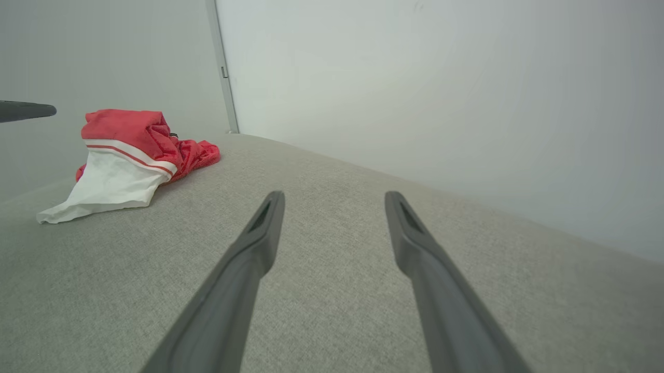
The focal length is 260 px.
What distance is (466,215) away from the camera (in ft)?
0.981

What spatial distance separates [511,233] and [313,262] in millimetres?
220

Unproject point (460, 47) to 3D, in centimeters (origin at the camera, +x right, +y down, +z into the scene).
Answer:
(22.5, -23.6, 42.9)

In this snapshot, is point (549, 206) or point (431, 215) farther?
point (549, 206)

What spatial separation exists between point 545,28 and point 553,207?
0.289 m

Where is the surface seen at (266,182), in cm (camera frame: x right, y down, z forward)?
(-8.9, -0.3, 35.4)

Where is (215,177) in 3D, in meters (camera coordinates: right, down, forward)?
(-0.169, -0.010, 0.368)

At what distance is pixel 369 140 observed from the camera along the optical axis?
610mm

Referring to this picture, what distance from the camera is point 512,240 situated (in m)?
0.260

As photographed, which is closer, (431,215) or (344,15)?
(431,215)

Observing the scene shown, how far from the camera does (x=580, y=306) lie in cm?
18.5

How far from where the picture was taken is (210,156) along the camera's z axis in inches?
16.09

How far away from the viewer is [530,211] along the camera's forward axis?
44.9 centimetres

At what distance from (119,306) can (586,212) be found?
0.626 metres

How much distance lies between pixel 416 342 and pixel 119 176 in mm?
376

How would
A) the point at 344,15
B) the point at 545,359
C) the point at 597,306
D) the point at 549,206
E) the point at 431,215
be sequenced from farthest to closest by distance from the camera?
the point at 344,15
the point at 549,206
the point at 431,215
the point at 597,306
the point at 545,359

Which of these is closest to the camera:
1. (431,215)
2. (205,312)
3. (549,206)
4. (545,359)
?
(205,312)

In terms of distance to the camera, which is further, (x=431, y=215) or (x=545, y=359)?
(x=431, y=215)

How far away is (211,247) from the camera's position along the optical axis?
0.779 ft

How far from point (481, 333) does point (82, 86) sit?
867mm

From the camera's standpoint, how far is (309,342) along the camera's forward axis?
0.163 meters

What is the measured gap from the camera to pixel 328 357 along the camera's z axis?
0.511ft

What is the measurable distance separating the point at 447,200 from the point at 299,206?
7.67 inches
